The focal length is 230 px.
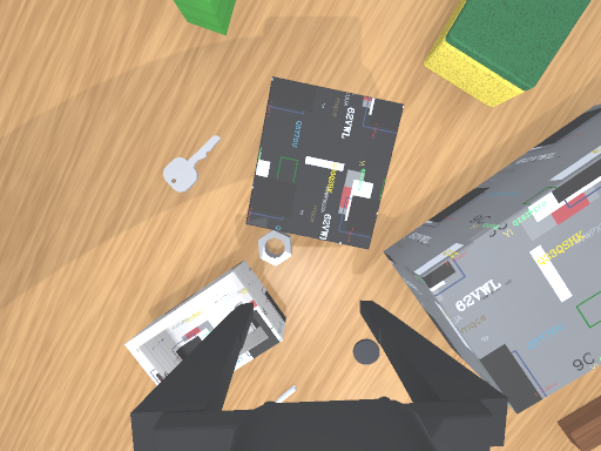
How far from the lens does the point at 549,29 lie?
0.483ft

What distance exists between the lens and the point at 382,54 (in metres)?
0.183

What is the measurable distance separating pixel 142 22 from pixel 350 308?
0.946ft

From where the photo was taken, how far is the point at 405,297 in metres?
0.204

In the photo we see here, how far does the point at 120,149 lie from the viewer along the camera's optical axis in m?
0.194

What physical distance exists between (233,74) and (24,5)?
0.172m

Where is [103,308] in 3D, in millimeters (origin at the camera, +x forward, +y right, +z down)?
(210, -178, 75)

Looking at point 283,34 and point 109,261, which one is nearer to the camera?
point 283,34

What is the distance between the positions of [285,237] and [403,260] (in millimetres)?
88

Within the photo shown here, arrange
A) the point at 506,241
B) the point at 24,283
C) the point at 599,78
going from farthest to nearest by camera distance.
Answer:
the point at 24,283
the point at 599,78
the point at 506,241

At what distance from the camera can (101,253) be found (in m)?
0.204

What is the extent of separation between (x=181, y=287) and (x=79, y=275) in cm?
9.2

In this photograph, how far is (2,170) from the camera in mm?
198

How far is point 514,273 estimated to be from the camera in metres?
0.133

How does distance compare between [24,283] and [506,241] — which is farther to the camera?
[24,283]

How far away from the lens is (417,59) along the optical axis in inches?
7.20

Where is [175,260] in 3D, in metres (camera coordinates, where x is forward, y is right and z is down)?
(0.204, -0.110, 0.030)
